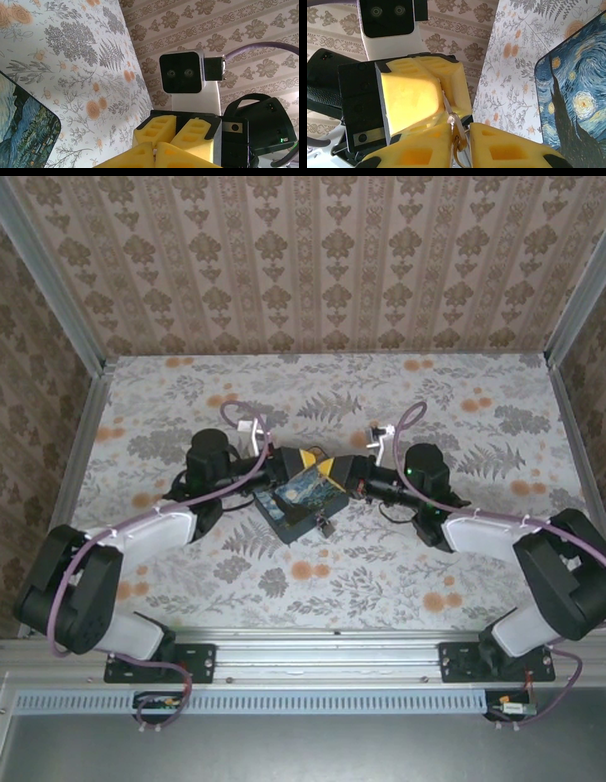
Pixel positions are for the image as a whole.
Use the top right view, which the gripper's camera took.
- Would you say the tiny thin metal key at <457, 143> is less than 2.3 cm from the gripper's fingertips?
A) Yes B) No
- A
